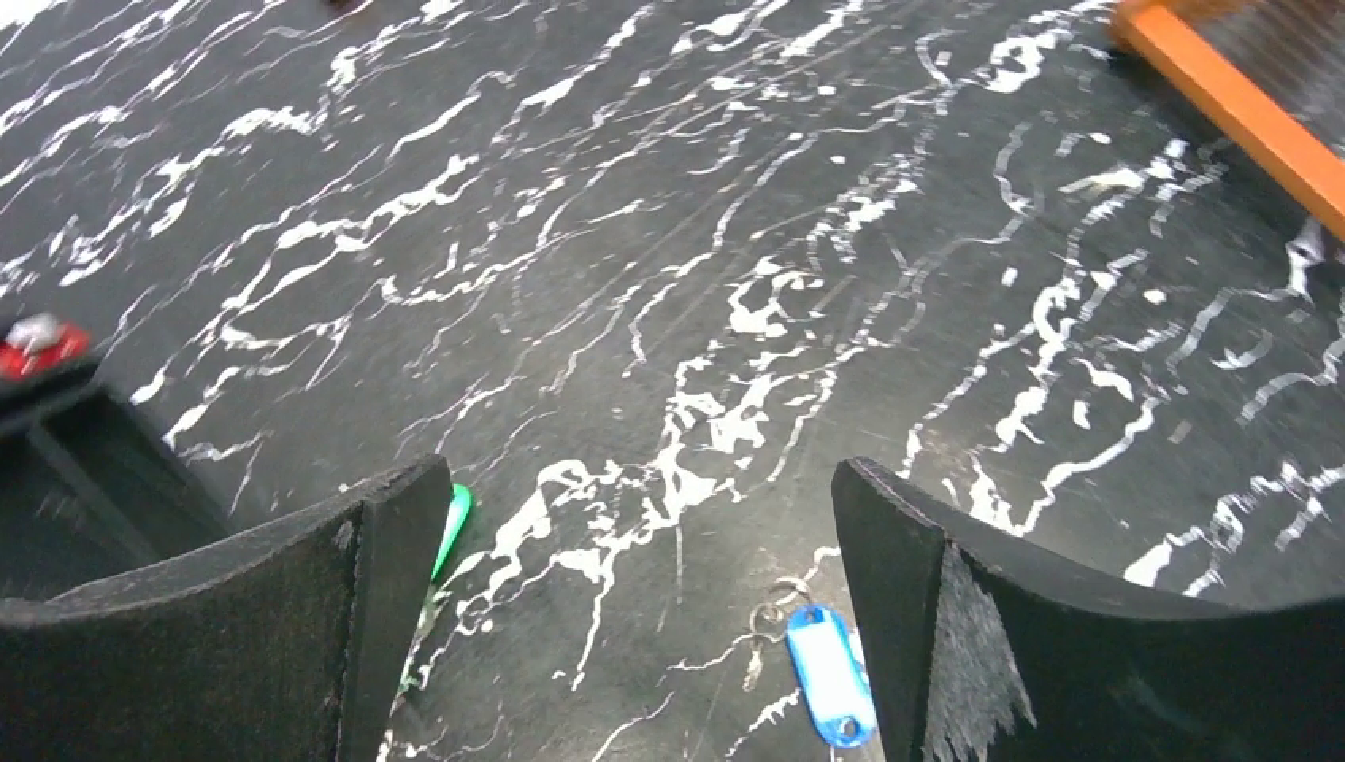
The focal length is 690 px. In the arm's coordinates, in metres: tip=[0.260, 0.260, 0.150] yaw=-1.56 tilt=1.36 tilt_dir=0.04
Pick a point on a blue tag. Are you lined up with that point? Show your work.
Blue tag: at (833, 681)
Going straight down, the gripper lands at: (699, 592)
Error right in the picture ≈ 0.047 m
Error up in the picture ≈ -0.034 m
Picture right, in the arm's axes = (cos(yaw), sin(yaw)) = (cos(-1.56), sin(-1.56)) = (0.011, -1.000)
Picture up, in the arm's axes = (-sin(yaw), cos(yaw)) = (1.000, 0.011)
Move = error right × picture right + error up × picture up = 0.047 × (0.011, -1.000) + (-0.034) × (1.000, 0.011) = (-0.033, -0.047) m
Goal = tip + move = (0.260, 0.260) + (-0.033, -0.047) = (0.227, 0.213) m
Length of the move = √((-0.033)² + (-0.047)²) = 0.057 m
Lined up (within 0.02 m)? 0.057 ≥ 0.02, so no
